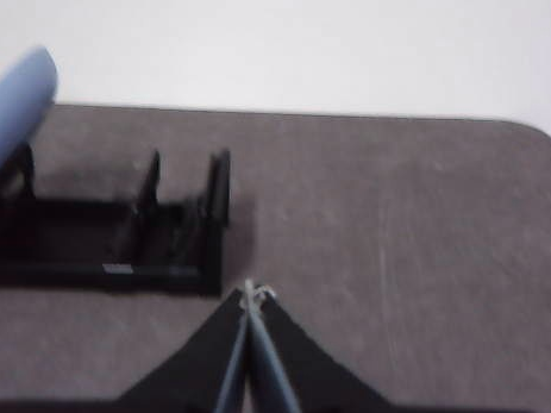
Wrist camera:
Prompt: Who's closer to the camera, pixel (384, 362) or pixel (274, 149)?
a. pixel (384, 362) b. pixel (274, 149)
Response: a

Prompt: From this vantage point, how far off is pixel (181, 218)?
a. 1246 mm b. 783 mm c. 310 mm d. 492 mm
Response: d

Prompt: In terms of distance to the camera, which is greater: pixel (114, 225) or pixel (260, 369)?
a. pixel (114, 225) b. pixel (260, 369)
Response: a

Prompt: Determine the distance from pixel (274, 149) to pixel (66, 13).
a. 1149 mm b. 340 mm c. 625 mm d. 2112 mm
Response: b

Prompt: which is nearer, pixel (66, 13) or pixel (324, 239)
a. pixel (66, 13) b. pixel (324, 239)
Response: b

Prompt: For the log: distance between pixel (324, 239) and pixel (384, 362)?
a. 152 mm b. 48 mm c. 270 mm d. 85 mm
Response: a

